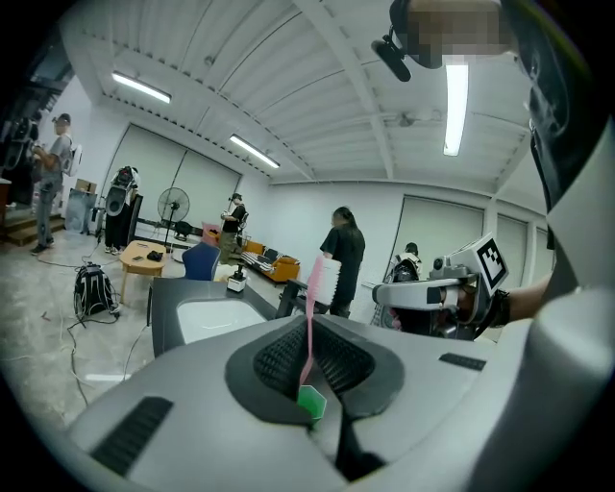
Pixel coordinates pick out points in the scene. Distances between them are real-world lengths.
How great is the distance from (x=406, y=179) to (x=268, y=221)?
152.20 inches

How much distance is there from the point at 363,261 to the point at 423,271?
1.13 meters

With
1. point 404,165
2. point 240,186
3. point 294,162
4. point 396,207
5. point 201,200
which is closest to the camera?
point 404,165

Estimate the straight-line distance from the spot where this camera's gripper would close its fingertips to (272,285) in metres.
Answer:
3.19

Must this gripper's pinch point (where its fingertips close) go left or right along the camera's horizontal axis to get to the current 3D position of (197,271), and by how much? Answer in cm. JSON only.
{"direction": "left", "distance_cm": 102.6}

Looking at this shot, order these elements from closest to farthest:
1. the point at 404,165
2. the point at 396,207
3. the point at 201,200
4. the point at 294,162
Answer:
1. the point at 404,165
2. the point at 396,207
3. the point at 294,162
4. the point at 201,200

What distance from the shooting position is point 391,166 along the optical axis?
6.947ft

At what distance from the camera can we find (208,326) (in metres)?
0.39

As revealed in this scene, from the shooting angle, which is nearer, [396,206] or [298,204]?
[396,206]

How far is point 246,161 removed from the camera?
12.866 ft

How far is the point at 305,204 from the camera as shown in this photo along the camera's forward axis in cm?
381.7

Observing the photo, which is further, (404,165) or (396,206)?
(396,206)

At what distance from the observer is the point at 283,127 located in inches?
84.42

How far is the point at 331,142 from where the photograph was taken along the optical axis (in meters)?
2.29

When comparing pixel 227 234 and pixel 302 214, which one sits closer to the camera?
pixel 227 234

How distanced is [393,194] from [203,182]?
15.839 feet

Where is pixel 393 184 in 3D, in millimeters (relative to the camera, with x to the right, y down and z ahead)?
(1767, -1288, 2664)

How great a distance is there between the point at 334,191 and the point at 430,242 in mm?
2356

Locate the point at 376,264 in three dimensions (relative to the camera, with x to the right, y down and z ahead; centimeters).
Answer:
(128.8, 35.3, 263.3)

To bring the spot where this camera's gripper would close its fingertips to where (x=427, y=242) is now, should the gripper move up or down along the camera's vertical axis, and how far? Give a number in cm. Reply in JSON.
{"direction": "up", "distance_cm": 12.2}

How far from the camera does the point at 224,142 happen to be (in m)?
2.97

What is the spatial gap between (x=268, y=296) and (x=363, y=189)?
2.96m

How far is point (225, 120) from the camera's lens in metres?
2.12

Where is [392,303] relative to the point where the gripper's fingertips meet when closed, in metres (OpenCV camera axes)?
(0.092, 0.015, 0.044)

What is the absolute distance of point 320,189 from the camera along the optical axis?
3.63 metres

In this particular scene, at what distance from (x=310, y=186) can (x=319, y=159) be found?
3.157 ft

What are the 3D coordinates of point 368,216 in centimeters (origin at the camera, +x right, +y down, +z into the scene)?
(123.2, -61.7, 285.7)
